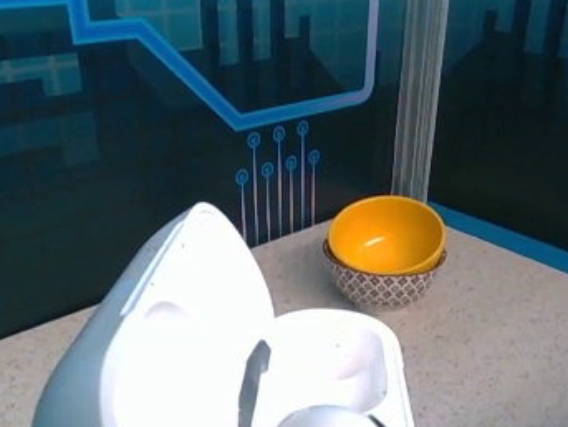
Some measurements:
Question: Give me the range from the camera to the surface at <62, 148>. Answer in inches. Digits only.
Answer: 23.1

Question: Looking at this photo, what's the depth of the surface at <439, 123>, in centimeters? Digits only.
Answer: 87.3

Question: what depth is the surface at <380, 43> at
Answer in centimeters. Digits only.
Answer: 81.7

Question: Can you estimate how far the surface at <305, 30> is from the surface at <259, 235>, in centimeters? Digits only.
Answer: 23.9

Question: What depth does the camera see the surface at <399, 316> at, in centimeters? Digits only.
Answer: 62.2

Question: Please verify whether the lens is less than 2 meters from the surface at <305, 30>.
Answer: Yes.

